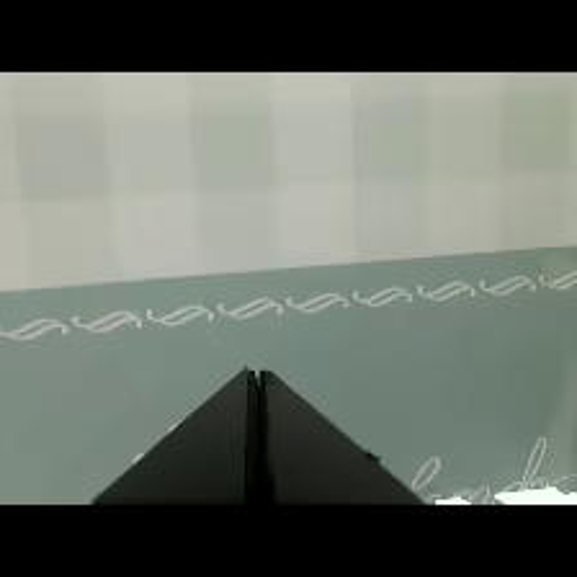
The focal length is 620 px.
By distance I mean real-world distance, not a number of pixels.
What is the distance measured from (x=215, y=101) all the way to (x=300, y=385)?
14.4 cm

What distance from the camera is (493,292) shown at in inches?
12.84

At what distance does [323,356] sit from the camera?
31.6 cm

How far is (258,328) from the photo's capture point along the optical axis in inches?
12.11

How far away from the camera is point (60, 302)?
289mm

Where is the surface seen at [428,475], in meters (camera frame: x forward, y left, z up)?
(0.337, -0.087, -0.097)

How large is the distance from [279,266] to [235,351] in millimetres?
47

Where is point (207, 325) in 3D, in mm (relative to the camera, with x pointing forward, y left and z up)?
(303, 30, -13)

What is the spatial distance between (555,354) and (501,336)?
0.035 m

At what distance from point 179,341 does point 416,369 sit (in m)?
0.125

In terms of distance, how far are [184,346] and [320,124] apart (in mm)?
125

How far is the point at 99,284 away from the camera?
0.953 ft

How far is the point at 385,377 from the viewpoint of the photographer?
0.324 metres

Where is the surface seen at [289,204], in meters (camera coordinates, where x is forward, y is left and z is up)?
(0.299, -0.010, 0.045)

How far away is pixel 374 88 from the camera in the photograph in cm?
29.6

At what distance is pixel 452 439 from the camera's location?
0.336m

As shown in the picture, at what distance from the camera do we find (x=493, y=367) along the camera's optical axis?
1.093 feet

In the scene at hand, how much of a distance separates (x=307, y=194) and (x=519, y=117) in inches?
4.52
